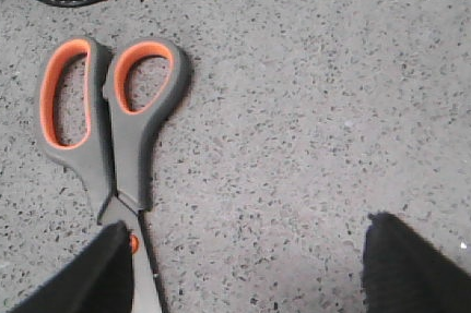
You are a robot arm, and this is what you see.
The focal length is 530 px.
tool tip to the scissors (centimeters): 15.1
